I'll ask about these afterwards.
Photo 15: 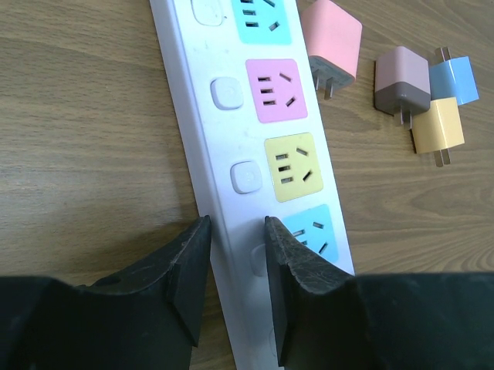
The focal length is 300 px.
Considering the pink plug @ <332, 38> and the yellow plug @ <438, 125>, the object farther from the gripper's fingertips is the yellow plug.
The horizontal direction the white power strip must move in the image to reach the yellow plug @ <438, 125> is right.
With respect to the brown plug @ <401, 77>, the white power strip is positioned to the left in the frame.
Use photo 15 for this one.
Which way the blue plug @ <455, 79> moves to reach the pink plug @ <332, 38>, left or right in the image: left.
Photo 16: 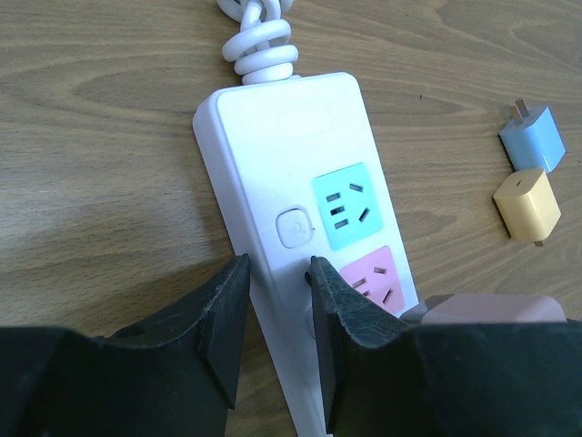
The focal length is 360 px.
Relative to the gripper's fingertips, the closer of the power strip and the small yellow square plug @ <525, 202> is the power strip.
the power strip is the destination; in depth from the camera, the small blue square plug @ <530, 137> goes closer
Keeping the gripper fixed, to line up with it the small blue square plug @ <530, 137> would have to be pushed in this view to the left.
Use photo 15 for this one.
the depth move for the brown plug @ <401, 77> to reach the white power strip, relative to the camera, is closer
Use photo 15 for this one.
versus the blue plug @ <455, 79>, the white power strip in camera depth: closer
